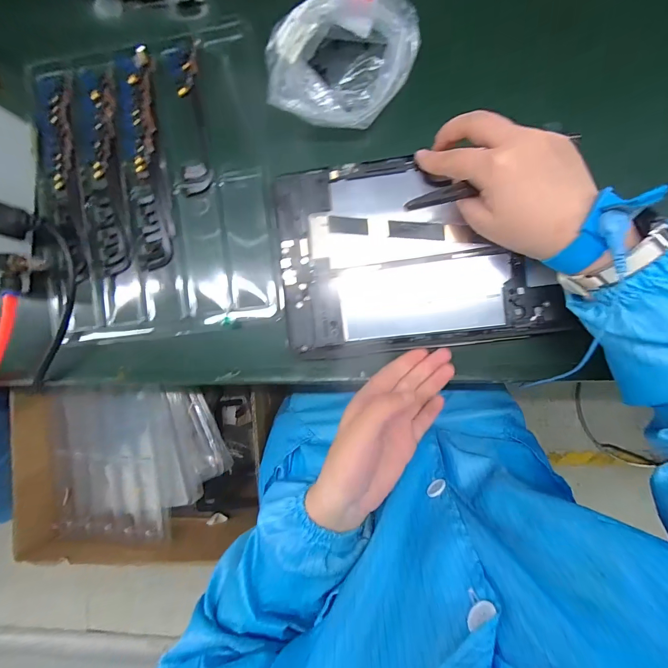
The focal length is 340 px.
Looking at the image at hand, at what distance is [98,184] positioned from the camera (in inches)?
12.76

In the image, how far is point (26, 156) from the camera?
313mm

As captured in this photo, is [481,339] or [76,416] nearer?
[481,339]

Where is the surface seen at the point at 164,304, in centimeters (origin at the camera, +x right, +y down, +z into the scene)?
(-16.2, -2.8, 32.1)

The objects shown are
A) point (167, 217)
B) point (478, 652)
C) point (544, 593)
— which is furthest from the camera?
point (167, 217)

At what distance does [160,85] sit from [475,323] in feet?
1.172

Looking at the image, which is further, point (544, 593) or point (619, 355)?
point (619, 355)

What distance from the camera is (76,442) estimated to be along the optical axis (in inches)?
22.65

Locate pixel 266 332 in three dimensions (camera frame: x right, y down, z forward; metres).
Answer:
(-0.062, -0.002, 0.310)

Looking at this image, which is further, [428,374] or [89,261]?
[89,261]

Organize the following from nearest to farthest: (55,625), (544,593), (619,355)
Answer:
1. (544,593)
2. (619,355)
3. (55,625)

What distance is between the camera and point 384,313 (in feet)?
0.919

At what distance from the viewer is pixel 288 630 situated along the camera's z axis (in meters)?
0.266

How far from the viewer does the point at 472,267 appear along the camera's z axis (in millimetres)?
272

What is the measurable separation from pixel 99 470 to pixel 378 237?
612mm

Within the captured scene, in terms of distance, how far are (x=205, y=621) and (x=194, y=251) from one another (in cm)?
32.7

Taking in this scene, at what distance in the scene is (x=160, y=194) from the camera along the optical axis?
0.310 meters

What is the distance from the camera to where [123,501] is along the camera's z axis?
0.560 meters

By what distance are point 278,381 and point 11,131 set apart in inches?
12.89

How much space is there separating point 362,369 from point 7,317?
0.326m

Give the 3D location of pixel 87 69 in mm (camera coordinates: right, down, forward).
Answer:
(-237, -254, 323)

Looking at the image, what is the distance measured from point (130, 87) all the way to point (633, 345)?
0.464 metres

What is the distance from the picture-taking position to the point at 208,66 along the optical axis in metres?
0.309
